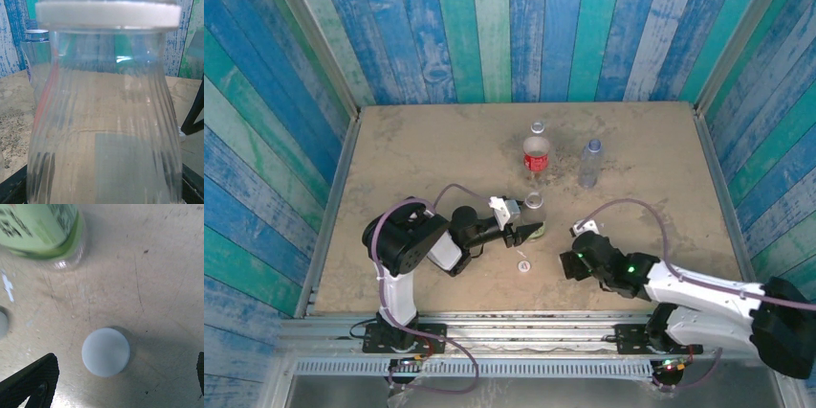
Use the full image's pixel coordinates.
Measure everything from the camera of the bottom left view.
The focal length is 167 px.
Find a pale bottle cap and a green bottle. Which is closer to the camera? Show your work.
Pale bottle cap: at (106, 351), depth: about 13.9 cm
Green bottle: at (35, 227), depth: about 10.3 cm
Comparison: 10.3 < 13.9
Closer to the camera: green bottle
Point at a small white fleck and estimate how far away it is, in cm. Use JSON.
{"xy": [7, 285], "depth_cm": 16.6}
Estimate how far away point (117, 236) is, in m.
0.17
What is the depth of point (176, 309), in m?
0.15
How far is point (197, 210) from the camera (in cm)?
17.9
